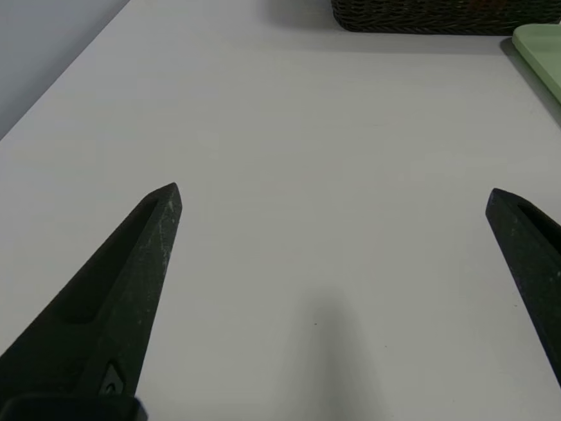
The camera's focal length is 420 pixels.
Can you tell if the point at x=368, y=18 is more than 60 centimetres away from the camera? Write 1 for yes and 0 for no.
0

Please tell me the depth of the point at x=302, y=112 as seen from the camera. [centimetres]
About 32.7 centimetres from the camera.

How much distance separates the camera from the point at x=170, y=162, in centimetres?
Roughly 28.5 centimetres.

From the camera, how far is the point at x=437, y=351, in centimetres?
About 18.1 centimetres.

